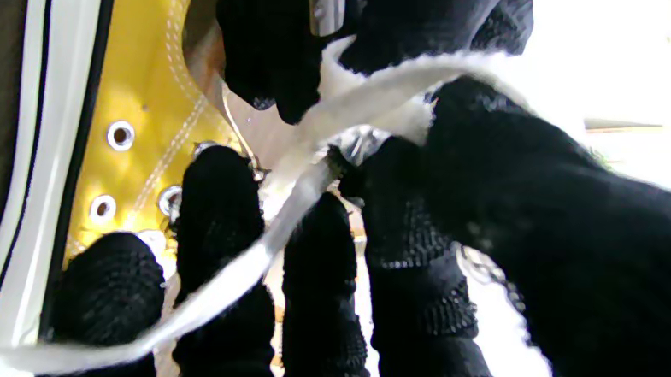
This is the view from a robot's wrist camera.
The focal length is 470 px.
Compute the norm of the vector from the sole at <19, 161> to the spot at <511, 233>. (Unit: m) No need to be exact. Answer in JSON. -> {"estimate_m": 0.15}
i need the depth for the sole at <19, 161>
(Unit: m) No need to be exact. Answer in JSON. -> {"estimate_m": 0.15}
How far from the camera would you say the spot at <510, 146> is, in m? No need to be exact. Answer in JSON. -> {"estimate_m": 0.08}
Is the spot at <72, 36> in front of the spot at <511, 233>, as seen from the camera? Answer in JSON. -> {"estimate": false}
